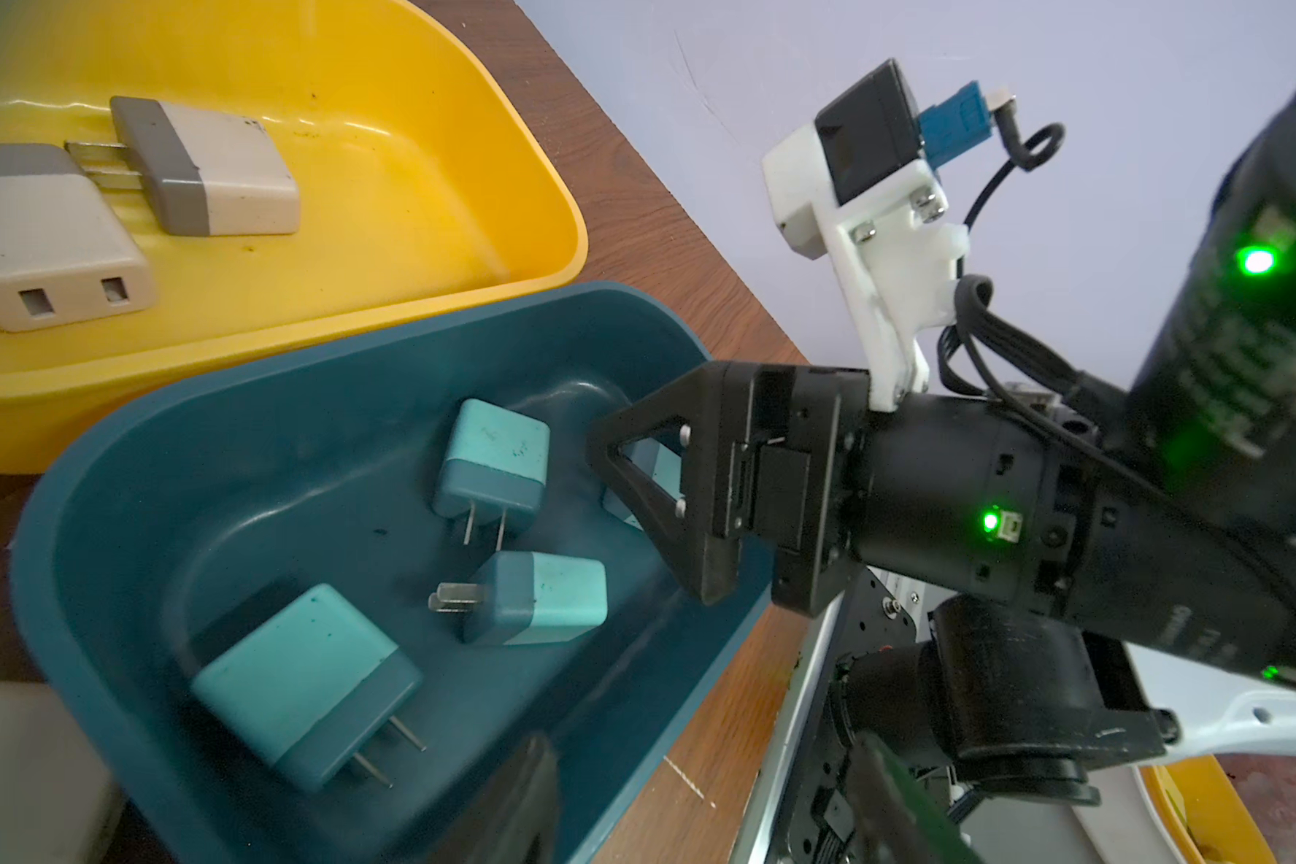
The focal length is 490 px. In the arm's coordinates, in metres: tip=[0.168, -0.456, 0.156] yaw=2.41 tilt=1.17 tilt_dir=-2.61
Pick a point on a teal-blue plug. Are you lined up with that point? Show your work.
Teal-blue plug: pixel (312, 683)
Going straight down, the gripper lands at: (487, 784)
Gap right in the image ≈ -0.064 m
Gap up in the image ≈ 0.020 m
Image right, in the arm's axes = (cos(yaw), sin(yaw)) = (cos(2.41), sin(2.41)) = (-0.744, 0.668)
Image up, in the arm's axes = (-sin(yaw), cos(yaw)) = (-0.668, -0.744)
Move = gap right × image right + gap up × image up = -0.064 × (-0.744, 0.668) + 0.020 × (-0.668, -0.744) = (0.034, -0.058) m
New position = tip + move = (0.168, -0.456) + (0.034, -0.058) = (0.202, -0.514) m
Length of the move = √(0.034² + (-0.058)²) = 0.067 m
Lined up (within 0.02 m)? 0.067 ≥ 0.02, so no
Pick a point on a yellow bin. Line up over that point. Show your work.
Yellow bin: pixel (439, 211)
Going straight down, the gripper lands at: (487, 784)
Gap right in the image ≈ -0.090 m
Gap up in the image ≈ 0.255 m
Image right, in the arm's axes = (cos(yaw), sin(yaw)) = (cos(2.41), sin(2.41)) = (-0.744, 0.668)
Image up, in the arm's axes = (-sin(yaw), cos(yaw)) = (-0.668, -0.744)
Move = gap right × image right + gap up × image up = -0.090 × (-0.744, 0.668) + 0.255 × (-0.668, -0.744) = (-0.103, -0.250) m
New position = tip + move = (0.168, -0.456) + (-0.103, -0.250) = (0.065, -0.706) m
Length of the move = √((-0.103)² + (-0.250)²) = 0.270 m
Lined up to begin with (within 0.02 m)? 0.270 ≥ 0.02, so no
